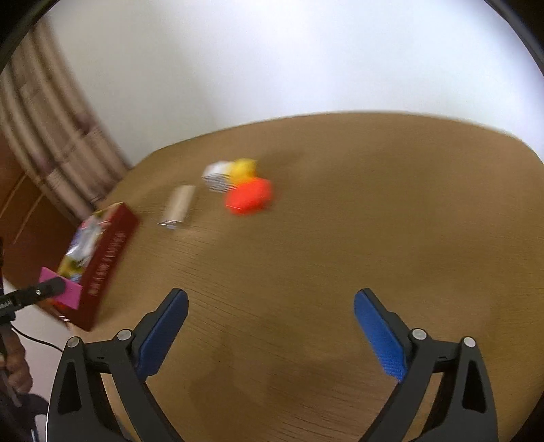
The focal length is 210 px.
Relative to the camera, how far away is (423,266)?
5.33 inches

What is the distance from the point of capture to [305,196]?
0.761 feet

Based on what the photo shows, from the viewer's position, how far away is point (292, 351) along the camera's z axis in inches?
5.25

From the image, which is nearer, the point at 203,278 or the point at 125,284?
the point at 203,278

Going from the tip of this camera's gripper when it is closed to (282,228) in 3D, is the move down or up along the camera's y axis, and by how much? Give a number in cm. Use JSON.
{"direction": "up", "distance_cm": 4.1}

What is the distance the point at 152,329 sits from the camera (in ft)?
0.225

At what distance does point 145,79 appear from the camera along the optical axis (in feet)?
1.285

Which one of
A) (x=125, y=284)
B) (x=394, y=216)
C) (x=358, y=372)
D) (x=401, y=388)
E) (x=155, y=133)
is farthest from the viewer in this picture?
(x=155, y=133)

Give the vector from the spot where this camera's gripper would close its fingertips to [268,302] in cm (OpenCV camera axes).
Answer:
(-0.2, 2.1, 3.6)

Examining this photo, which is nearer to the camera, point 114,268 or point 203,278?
point 203,278

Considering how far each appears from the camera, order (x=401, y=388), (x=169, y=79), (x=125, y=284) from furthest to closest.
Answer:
(x=169, y=79) → (x=125, y=284) → (x=401, y=388)

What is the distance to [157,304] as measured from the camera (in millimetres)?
200

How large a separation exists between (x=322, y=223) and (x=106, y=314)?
0.317 m

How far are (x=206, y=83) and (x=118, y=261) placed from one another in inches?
16.21

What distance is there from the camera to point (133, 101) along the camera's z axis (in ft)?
1.558

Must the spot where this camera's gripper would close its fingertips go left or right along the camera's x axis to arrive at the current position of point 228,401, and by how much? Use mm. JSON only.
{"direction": "left", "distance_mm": 32}

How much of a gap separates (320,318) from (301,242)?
0.247 ft

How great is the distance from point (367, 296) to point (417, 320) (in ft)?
0.225

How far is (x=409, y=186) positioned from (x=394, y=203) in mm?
36

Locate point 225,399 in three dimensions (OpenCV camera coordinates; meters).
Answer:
(-0.034, 0.128, 0.119)

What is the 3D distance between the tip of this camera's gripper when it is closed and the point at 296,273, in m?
0.051

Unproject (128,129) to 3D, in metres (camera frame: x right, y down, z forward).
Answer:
(-0.550, -0.404, 0.602)

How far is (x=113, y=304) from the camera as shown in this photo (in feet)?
0.733

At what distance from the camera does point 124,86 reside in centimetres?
42.3

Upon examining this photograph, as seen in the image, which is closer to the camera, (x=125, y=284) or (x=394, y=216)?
(x=394, y=216)

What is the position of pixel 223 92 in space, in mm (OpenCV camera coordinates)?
(-101, -311, 377)

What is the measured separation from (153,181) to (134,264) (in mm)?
271
